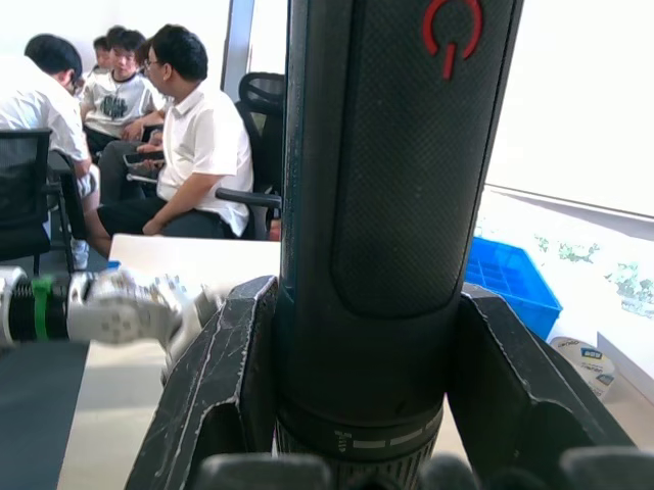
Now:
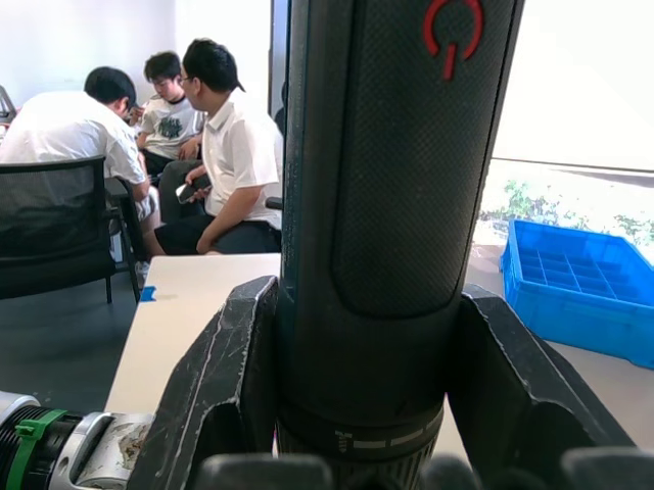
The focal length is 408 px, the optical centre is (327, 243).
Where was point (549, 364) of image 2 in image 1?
on the gripper
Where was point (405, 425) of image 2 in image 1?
on the gripper
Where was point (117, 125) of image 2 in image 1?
[62, 97]
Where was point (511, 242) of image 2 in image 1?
hidden
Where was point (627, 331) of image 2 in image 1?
hidden
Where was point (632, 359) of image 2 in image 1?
hidden
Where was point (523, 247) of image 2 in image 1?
hidden
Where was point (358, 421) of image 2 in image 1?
on the gripper
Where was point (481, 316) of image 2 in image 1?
on the gripper
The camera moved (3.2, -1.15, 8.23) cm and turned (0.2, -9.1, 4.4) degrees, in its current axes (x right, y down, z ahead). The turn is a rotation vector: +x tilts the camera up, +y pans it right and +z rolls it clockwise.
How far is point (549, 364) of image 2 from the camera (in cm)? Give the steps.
Match in image 1: it moves with the camera, so can't triangulate
Depth by eye ≈ 6.2 cm
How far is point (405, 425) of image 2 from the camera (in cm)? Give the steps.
Match in image 1: it moves with the camera, so can't triangulate
Depth by eye ≈ 7.7 cm
